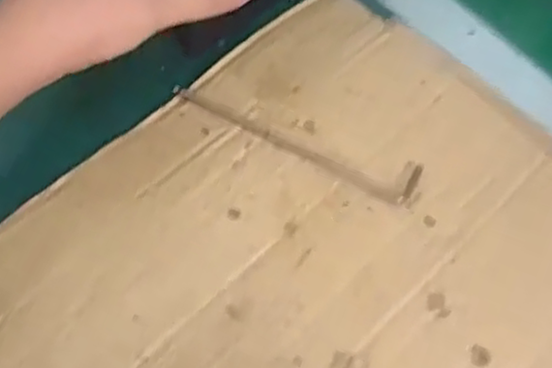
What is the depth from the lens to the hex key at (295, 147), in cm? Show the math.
Opposite edges: (177, 95), (422, 176)
Real size parallel to the image plane: about 14.3 cm
Size in pixels = sqrt((422 - 177)^2 + (176 - 95)^2) = 258 px
Focal length: about 700 px
Depth = focal length * real size / size in pixels = 700 * 14.3 / 258 = 38.8 cm
